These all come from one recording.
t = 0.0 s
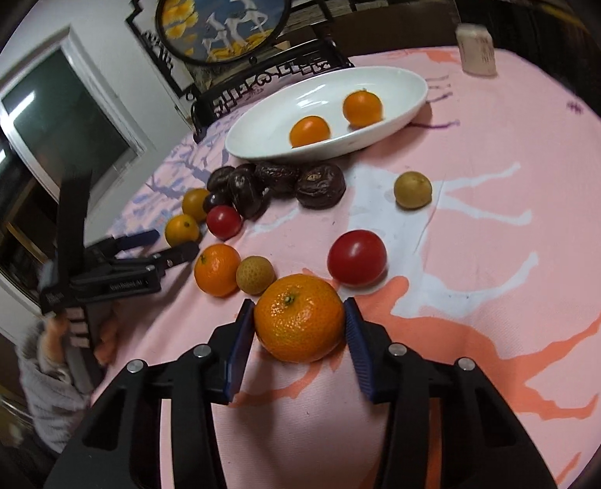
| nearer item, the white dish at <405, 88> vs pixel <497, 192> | pixel <497, 192> |
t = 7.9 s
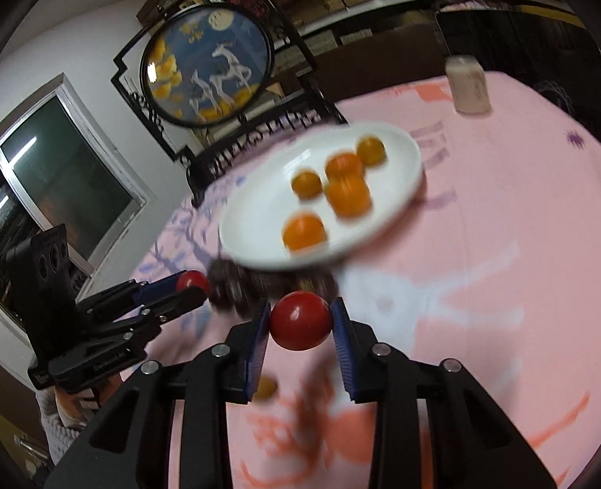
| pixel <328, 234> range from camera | 24 cm |
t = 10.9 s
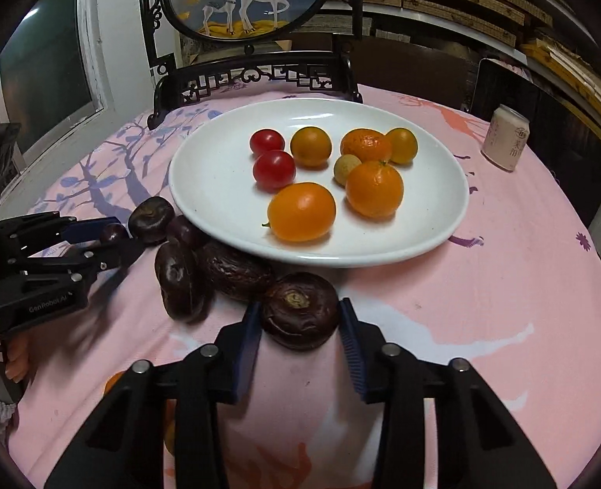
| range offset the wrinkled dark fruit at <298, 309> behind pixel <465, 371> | 5 cm |
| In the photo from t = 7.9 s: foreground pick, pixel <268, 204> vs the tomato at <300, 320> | the tomato at <300, 320> |
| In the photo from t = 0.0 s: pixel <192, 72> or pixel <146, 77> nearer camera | pixel <146, 77> |
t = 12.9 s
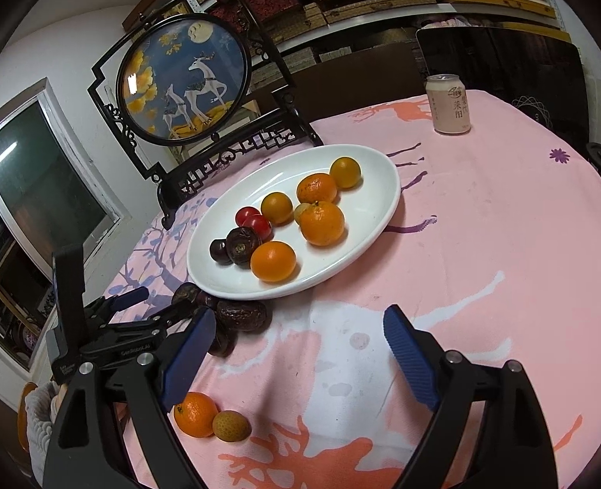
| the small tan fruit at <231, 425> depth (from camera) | 12 cm |
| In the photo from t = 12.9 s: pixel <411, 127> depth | 35 cm |
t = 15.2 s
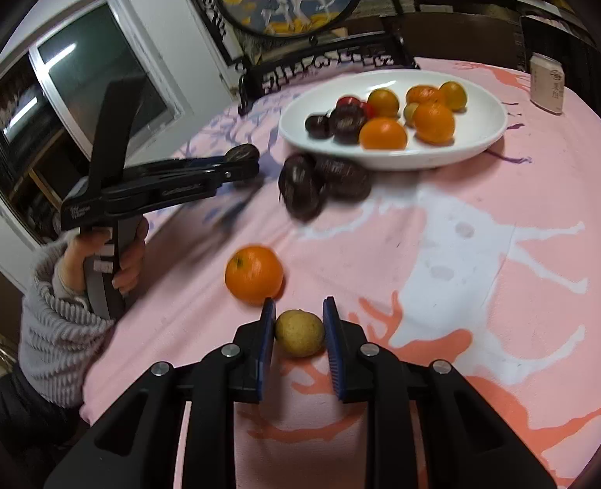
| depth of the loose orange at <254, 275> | 14 cm |
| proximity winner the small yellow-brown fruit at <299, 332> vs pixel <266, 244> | the small yellow-brown fruit at <299, 332> |
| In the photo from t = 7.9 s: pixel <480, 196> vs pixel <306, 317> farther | pixel <480, 196> |
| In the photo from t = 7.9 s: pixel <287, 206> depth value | 31 cm |
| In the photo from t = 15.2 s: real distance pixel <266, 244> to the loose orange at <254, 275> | 5 cm |
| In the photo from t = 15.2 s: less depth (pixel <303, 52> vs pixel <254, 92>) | pixel <303, 52> |
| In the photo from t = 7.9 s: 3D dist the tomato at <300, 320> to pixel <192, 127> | 53 cm |
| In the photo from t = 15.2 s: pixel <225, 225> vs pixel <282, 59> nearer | pixel <225, 225> |
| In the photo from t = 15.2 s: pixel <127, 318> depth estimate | 19 cm |
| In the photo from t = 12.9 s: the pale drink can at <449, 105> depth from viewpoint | 25 cm |
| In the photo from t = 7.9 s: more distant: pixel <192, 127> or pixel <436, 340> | pixel <192, 127> |
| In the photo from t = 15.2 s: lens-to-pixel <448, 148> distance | 13 cm |
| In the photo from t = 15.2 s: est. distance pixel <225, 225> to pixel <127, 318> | 14 cm |
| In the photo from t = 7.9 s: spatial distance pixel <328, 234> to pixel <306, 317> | 14 cm |
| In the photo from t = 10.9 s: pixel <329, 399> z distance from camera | 10 cm |
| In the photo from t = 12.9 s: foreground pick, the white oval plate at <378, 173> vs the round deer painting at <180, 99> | the white oval plate |
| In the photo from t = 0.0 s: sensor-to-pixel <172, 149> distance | 123 cm |
